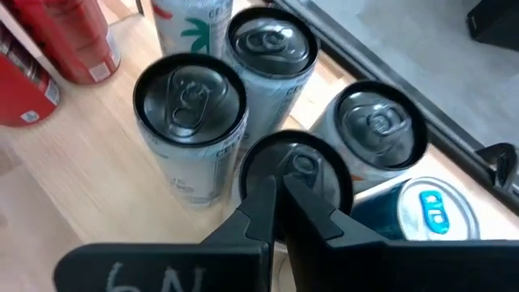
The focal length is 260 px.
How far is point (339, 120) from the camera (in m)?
0.14
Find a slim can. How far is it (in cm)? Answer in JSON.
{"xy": [271, 49], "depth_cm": 14.8}
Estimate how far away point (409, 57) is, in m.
1.69
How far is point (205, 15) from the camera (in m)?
0.17
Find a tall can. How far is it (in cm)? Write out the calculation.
Location: (190, 98)
Edges: (152, 150), (245, 97)
Size in the image = sqrt((245 - 152)**2 + (150 - 97)**2) = 107 px
Physical size ~ 5.1 cm
Depth = focal length * physical size / size in the image = 260 * 5.1 / 107 = 12.4 cm
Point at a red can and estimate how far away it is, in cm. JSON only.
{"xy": [66, 25], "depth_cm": 21.2}
